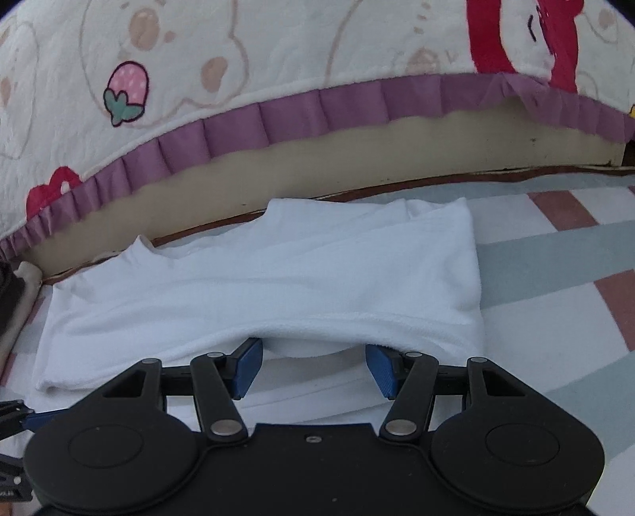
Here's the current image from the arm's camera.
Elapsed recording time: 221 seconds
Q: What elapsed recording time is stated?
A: 221 seconds
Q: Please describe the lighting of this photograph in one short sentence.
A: The scene is lit by soft, fairly even light without harsh shadows.
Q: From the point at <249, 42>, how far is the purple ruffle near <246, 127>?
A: 0.089 meters
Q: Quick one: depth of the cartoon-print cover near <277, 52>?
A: 0.213 meters
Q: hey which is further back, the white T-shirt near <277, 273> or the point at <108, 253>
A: The point at <108, 253>
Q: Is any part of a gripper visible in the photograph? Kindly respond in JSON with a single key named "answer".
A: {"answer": "yes"}
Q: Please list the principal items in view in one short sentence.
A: In view are a folded white garment, a checked and striped fabric, a cartoon-print cover with a ruffled edge, and a black gripper with blue tips.
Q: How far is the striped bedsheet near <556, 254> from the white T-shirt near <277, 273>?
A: 0.242 meters
